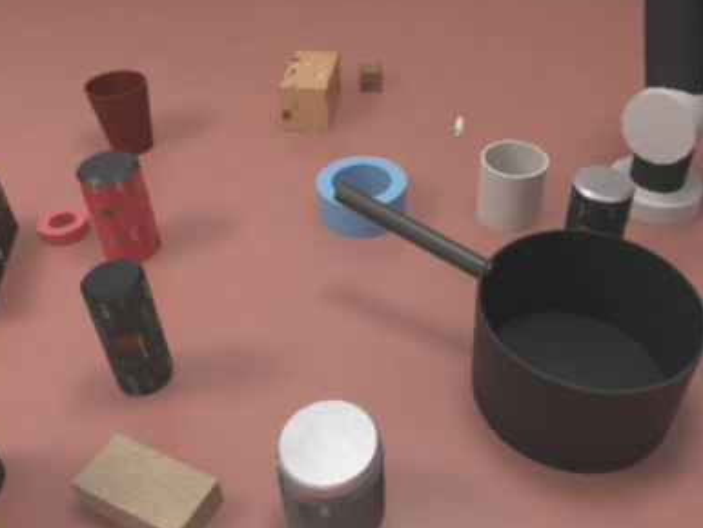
> The pot located at (572, 335): more than 2000 millimetres from the lens or not?
A. Yes B. No
B
> Could you estimate how far the spot at pixel (625, 35) is from the camera?
A. 1272 millimetres B. 2696 millimetres C. 600 millimetres D. 283 millimetres
A
> Give me the depth of the spot at pixel (97, 275).
A. 1180 millimetres B. 319 millimetres C. 613 millimetres
C
> Does the mug located at (507, 193) lie beyond 300 millimetres of the camera?
A. Yes B. No
A
> depth from camera for the spot at pixel (381, 457)
A. 527 millimetres B. 267 millimetres
A
> How far is the spot at pixel (13, 172) from me, looking through this camera?
A. 579 millimetres B. 987 millimetres C. 1681 millimetres
B
> What's the depth to the spot at pixel (228, 182)?
A. 246 millimetres B. 482 millimetres C. 945 millimetres
C
